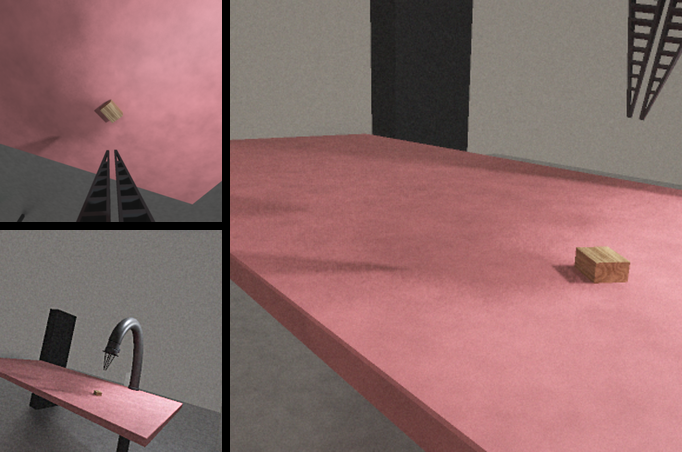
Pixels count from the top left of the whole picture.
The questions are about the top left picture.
Tell me the gap between the fingertips and the block. I need it in metres.
0.126 m.

